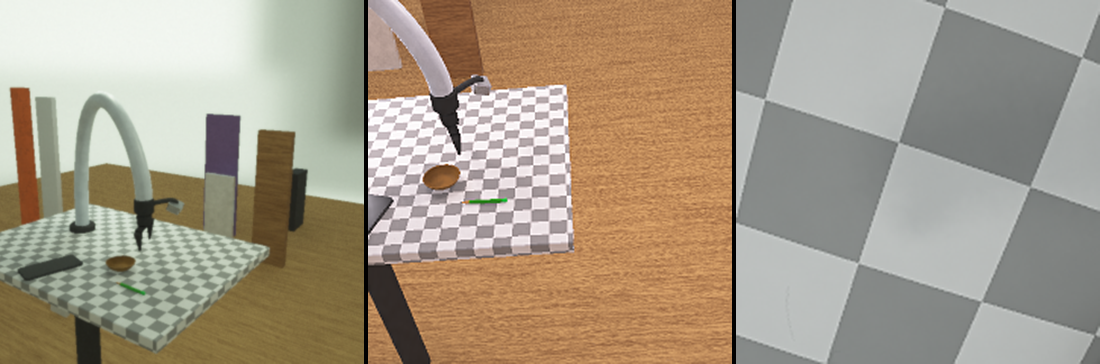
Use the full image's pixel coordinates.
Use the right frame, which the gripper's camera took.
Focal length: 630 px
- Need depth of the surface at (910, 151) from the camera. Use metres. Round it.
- 0.16 m
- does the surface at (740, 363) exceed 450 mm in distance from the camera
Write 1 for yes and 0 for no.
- 0
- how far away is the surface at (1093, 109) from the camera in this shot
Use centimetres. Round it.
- 16 cm
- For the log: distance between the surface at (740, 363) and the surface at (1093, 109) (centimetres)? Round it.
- 13 cm
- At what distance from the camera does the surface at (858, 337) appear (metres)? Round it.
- 0.18 m
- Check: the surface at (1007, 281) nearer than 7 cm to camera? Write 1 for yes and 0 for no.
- 0
